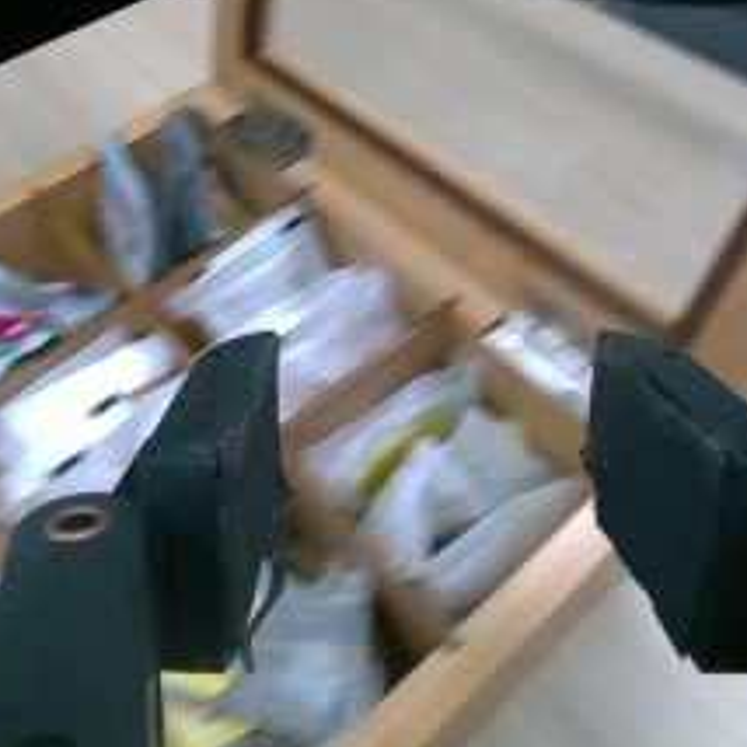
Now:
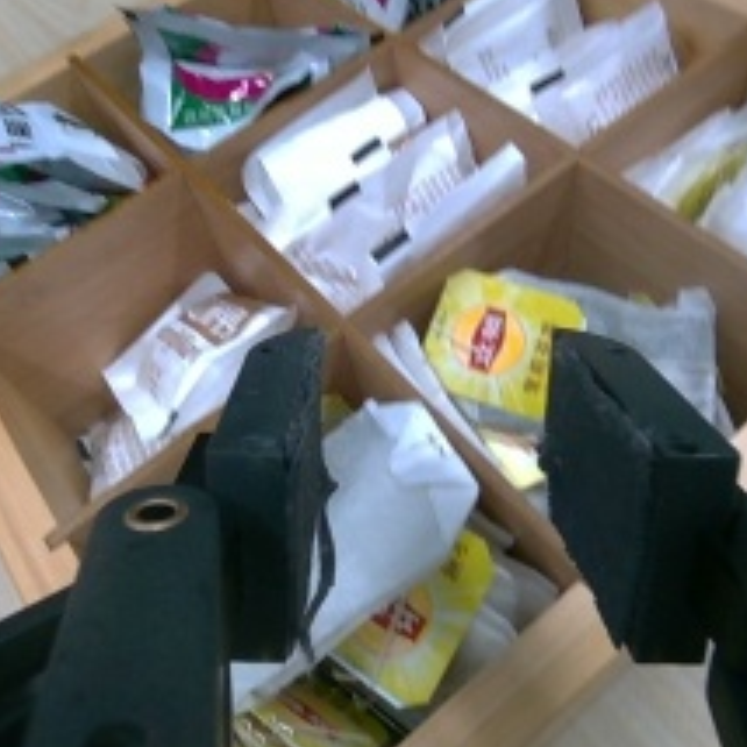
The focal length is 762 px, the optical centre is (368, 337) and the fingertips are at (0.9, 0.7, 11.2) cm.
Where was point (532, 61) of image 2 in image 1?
[276, 305]
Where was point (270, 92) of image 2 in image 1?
[20, 350]
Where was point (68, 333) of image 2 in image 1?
out of view
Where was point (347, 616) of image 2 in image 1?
out of view
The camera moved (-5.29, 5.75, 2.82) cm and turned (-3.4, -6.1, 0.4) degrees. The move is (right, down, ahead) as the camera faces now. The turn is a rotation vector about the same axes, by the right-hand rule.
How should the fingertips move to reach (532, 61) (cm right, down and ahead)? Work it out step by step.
Same point in image 1: (276, 305)
Lens distortion: small
With the camera's turn undone = (276, 305) rotated by (3.4, 6.1, -0.4) degrees = (357, 260)
Disparity in y = 260 - 61 = 199 px
Pixels from centre = 260 - 337 = -77 px
Depth = (focal length · move down - pixels from centre · move ahead) / disparity = (762 · 5.75 - (-77) · 2.82) / 199 = (4381.5 - (-217.14)) / 199 = 4598.64 / 199 = 23.1 cm
Right of the camera = (x - centre x) · depth / focal length = (532 - 368) · 23.1 / 762 = 5.0 cm
Down from the camera = (y - centre y) · depth / focal length = (61 - 337) · 23.1 / 762 = -8.4 cm
From the fingertips = (right, down, depth) - fingertips = (5.0, -8.4, 23.1) - (0.9, 0.7, 11.2) = (4.1, -9.1, 11.9) cm
Between the fingers? no
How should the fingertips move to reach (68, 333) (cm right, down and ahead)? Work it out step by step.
Same point in image 1: out of view, so can't triangulate
Depth ≈ 20.2 cm
Right of the camera = (x - centre x) · depth / focal length = (68 - 368) · 20.2 / 762 = -8.0 cm
Down from the camera = (y - centre y) · depth / focal length = (333 - 337) · 20.2 / 762 = -0.1 cm
From the fingertips = (right, down, depth) - fingertips = (-8.0, -0.1, 20.2) - (0.9, 0.7, 11.2) = (-8.9, -0.8, 9.0) cm
Between the fingers? no
